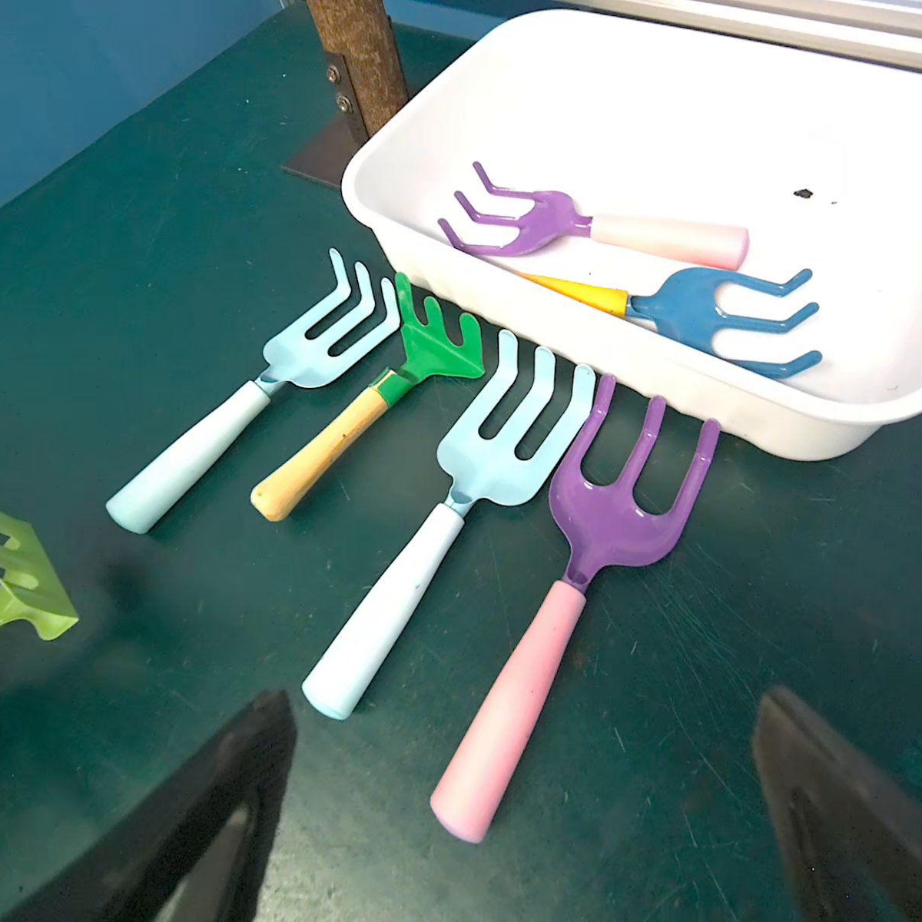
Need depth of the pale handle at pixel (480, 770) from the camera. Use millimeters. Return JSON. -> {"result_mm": 219}
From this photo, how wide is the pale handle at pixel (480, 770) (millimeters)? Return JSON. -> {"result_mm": 24}
